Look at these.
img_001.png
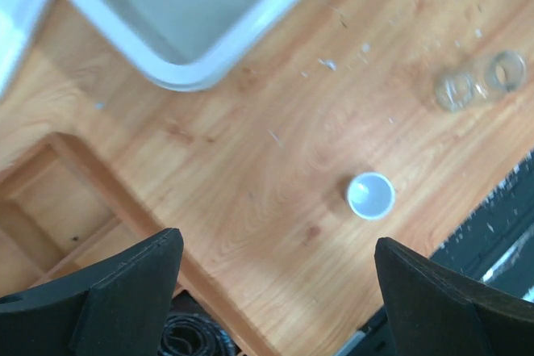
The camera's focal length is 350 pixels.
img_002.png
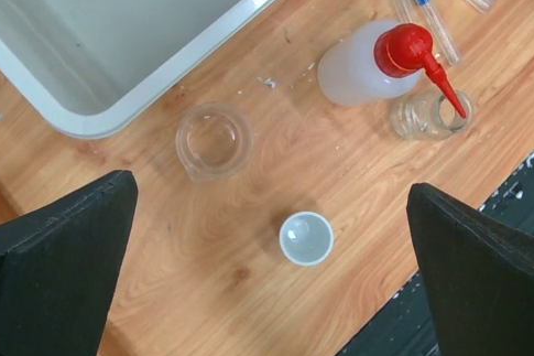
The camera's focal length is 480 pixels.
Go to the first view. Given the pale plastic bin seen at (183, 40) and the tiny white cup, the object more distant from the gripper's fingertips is the pale plastic bin.
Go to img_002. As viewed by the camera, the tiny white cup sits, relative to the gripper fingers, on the right.
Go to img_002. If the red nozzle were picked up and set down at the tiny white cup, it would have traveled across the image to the left.
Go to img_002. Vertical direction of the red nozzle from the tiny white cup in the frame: up
